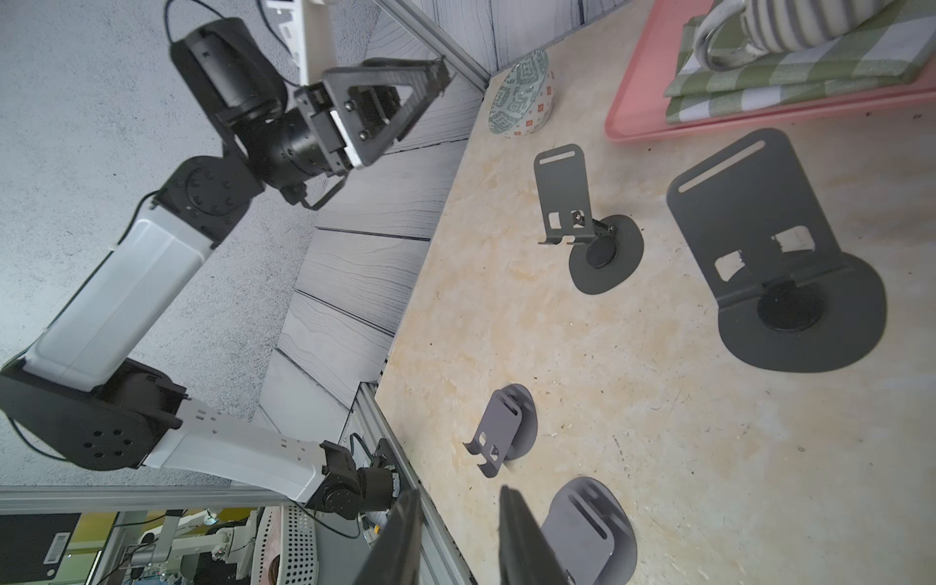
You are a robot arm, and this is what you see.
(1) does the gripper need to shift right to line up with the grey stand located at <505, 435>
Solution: Yes
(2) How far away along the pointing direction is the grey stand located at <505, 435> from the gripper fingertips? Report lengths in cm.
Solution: 21.7
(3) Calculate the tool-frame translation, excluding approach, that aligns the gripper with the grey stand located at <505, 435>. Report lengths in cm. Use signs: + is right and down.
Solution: (4.8, 20.1)
